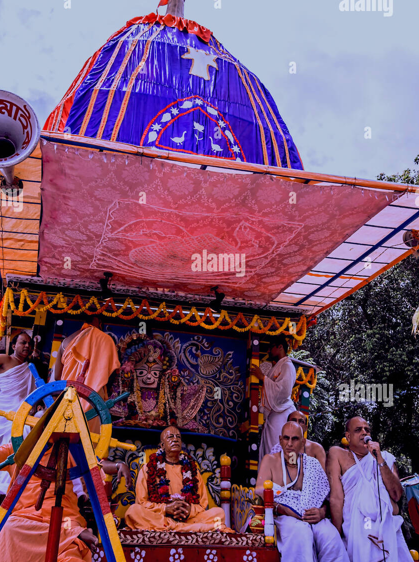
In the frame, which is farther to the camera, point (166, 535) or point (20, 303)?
point (20, 303)

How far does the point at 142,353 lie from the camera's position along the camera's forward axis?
799 centimetres

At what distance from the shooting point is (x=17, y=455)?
4016mm

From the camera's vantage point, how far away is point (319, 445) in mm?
6718

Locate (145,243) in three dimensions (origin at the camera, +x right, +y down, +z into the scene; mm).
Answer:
(-725, -425, 6700)

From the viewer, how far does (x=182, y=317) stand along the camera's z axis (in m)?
8.17

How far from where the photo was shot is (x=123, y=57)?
8166mm

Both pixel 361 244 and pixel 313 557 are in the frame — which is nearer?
pixel 313 557

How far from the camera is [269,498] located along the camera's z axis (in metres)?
5.68

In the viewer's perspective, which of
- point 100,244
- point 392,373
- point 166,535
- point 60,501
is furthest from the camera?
point 392,373

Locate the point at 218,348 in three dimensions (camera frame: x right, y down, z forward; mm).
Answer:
(121, 953, 8373)

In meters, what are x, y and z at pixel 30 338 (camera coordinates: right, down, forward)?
(-2.35, 0.76, 7.77)

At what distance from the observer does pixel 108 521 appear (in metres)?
3.90

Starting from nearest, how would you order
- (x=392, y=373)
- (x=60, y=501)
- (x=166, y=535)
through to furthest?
(x=60, y=501) → (x=166, y=535) → (x=392, y=373)

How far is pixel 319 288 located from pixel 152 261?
2404 mm

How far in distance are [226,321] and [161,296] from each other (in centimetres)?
98

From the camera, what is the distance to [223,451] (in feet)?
26.3

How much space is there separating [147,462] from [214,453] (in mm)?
1314

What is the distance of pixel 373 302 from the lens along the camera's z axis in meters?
17.8

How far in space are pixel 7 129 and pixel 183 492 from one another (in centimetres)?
444

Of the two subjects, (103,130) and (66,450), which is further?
(103,130)

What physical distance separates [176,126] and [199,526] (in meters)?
4.81

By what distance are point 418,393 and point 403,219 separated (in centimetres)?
1183
